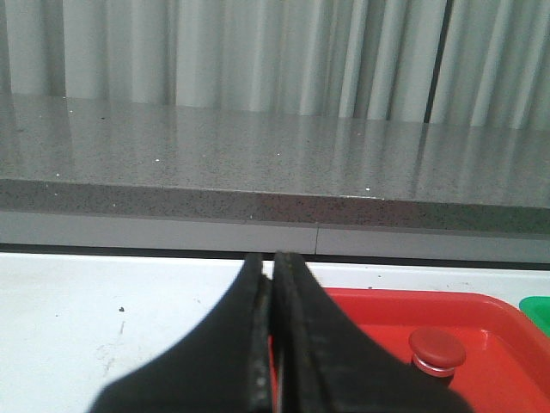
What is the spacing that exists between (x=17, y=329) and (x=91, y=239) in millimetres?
161

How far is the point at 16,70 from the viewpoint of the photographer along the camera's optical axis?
1.002 meters

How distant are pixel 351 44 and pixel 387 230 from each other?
55.4cm

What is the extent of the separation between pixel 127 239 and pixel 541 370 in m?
0.465

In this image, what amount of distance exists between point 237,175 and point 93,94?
0.633 meters

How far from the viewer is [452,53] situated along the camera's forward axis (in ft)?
3.230

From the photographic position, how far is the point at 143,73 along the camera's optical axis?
1.011m

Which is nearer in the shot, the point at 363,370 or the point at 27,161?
the point at 363,370

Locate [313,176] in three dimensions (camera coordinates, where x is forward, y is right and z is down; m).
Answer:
(0.594, 0.053, -0.015)

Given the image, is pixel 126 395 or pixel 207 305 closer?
pixel 126 395

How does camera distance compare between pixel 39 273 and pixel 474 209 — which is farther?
pixel 474 209

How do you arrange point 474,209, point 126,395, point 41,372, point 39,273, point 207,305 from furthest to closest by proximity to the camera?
point 474,209
point 39,273
point 207,305
point 41,372
point 126,395

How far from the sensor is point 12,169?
528 millimetres

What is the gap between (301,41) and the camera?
97.3 cm

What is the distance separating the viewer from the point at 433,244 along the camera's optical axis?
57.0cm

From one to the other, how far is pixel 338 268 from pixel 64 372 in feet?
1.082

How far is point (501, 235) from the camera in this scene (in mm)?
557

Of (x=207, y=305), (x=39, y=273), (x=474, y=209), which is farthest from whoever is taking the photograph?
(x=474, y=209)

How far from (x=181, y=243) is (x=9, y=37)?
0.773 metres

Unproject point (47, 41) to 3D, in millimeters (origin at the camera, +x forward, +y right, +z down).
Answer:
(1009, -541, -345)

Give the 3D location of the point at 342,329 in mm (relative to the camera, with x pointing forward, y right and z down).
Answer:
(78, 12, 26)

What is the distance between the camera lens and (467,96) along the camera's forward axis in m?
1.018

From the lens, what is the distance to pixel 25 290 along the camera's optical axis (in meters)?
0.455
